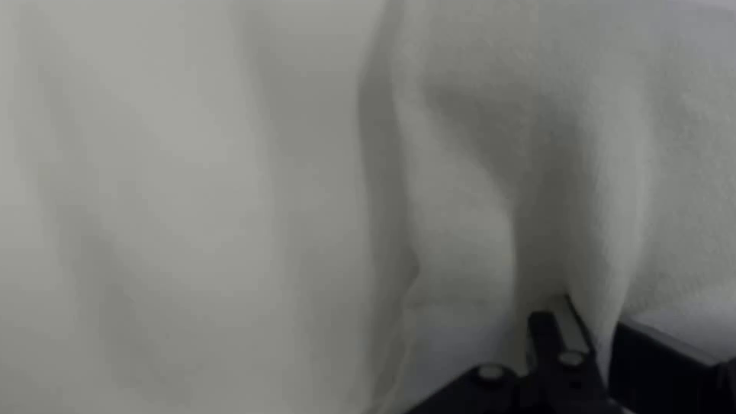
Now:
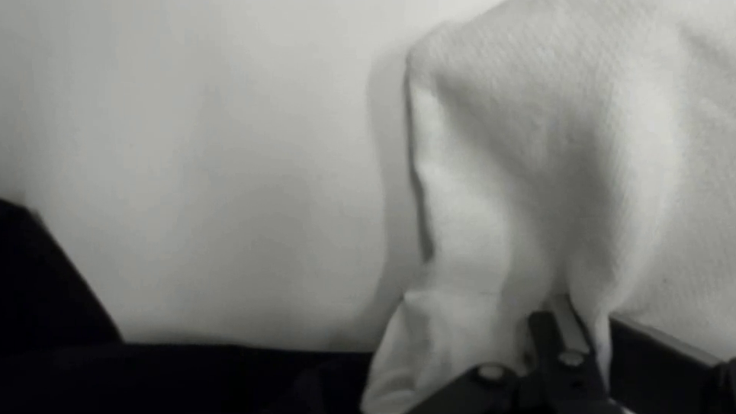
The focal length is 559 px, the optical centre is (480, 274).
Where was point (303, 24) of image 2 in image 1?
out of view
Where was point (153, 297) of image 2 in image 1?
out of view
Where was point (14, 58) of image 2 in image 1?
out of view
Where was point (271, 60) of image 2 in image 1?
out of view
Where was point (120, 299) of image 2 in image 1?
out of view
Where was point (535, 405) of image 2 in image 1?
on the gripper
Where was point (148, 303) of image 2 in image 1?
out of view
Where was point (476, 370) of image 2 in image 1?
on the gripper
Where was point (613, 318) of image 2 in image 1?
moved
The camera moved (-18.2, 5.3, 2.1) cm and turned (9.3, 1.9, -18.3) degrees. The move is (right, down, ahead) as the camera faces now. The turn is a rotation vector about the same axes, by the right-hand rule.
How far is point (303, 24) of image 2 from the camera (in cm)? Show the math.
Same point in image 1: out of view, so can't triangulate
Depth ≈ 17.0 cm
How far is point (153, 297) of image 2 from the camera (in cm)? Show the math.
Same point in image 1: out of view, so can't triangulate
Depth ≈ 18.7 cm
